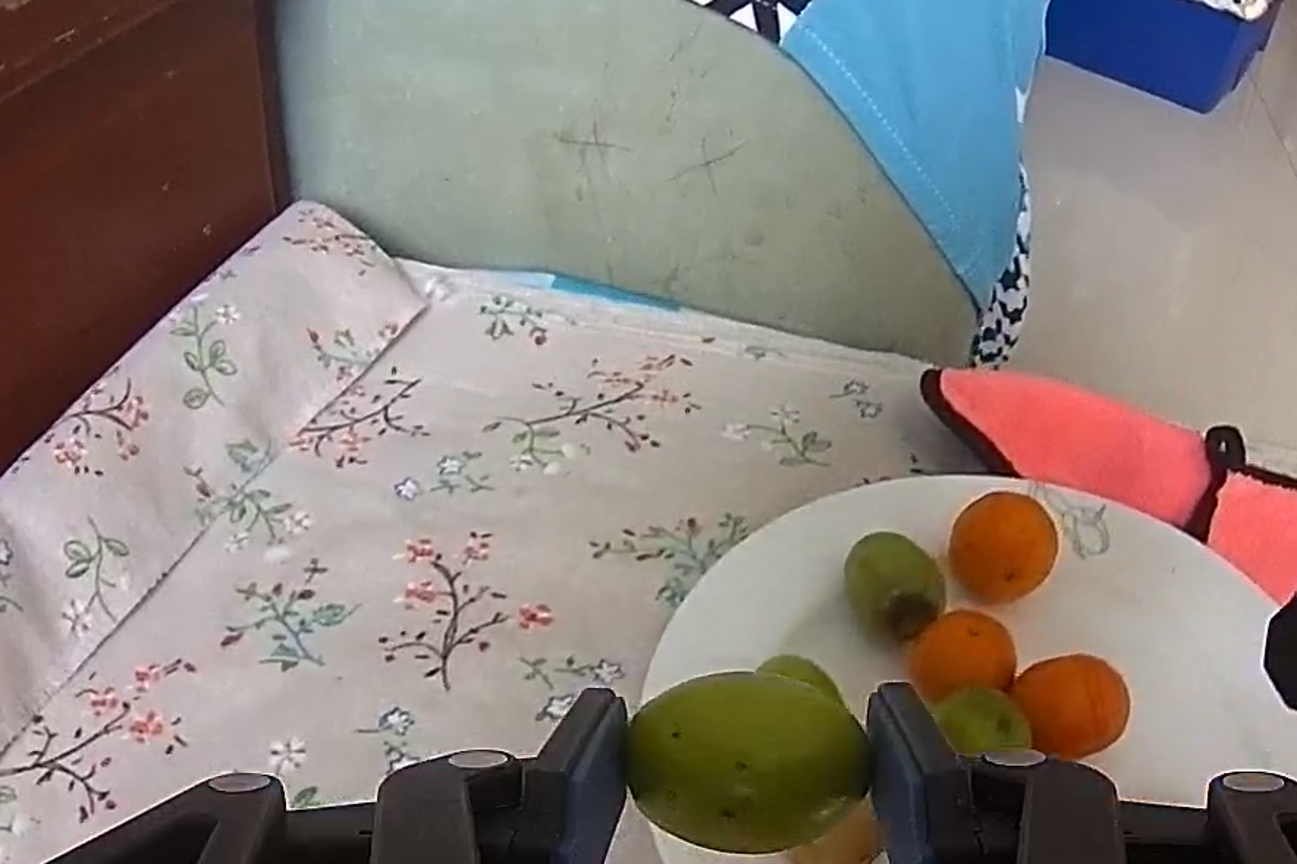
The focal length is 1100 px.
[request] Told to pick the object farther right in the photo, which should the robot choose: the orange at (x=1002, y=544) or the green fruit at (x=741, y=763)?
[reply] The orange
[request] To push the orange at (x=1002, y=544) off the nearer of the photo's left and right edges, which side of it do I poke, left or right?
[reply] Left
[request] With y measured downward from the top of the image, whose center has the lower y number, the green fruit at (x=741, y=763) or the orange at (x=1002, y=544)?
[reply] The orange
